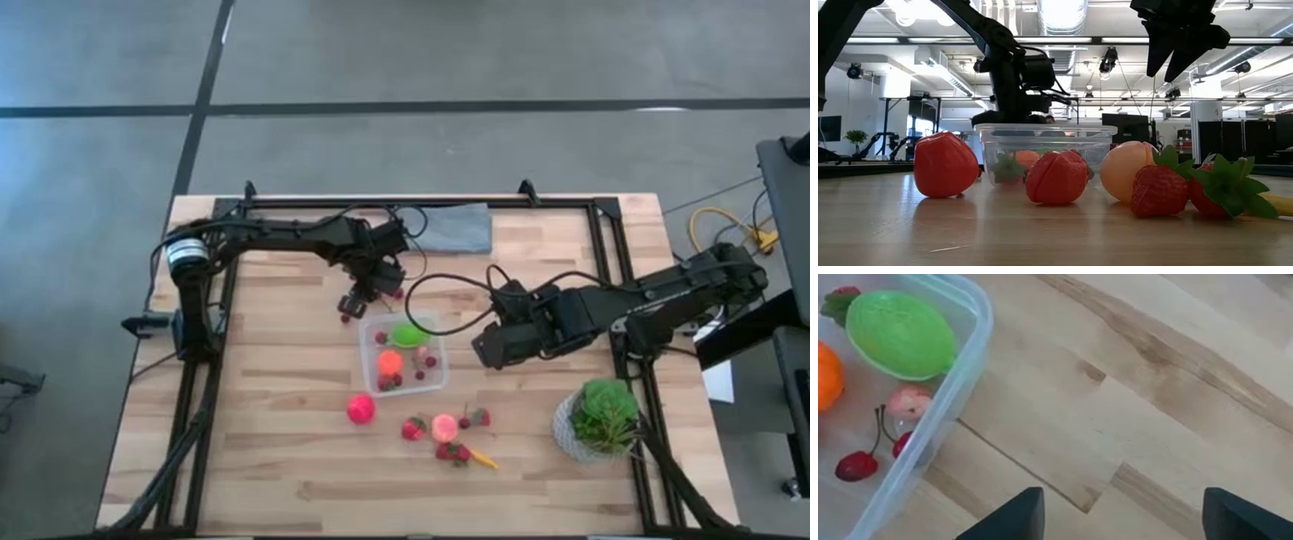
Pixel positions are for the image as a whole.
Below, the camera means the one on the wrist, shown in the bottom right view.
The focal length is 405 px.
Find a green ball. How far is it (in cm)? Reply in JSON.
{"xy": [900, 333], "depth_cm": 23.6}
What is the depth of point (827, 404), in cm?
25.4
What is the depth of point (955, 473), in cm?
27.0
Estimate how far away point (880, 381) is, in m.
0.279
